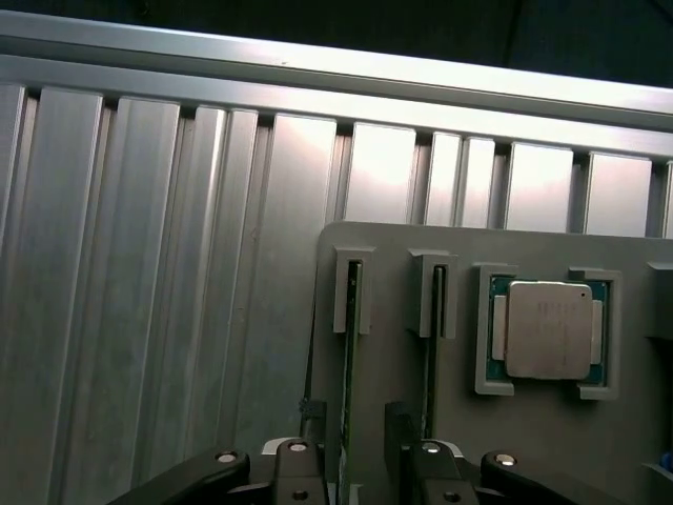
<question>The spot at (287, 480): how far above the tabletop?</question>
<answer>10.9 centimeters</answer>
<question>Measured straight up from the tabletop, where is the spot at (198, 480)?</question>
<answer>10.9 centimeters</answer>
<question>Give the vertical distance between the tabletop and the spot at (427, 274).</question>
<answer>2.9 centimeters</answer>
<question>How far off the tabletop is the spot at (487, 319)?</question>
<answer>1.8 centimeters</answer>
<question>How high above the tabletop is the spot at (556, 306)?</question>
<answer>2.2 centimeters</answer>
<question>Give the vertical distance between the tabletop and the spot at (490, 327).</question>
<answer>1.8 centimeters</answer>
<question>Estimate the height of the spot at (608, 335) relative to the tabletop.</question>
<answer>1.9 centimeters</answer>
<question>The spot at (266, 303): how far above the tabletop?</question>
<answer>0.0 centimeters</answer>
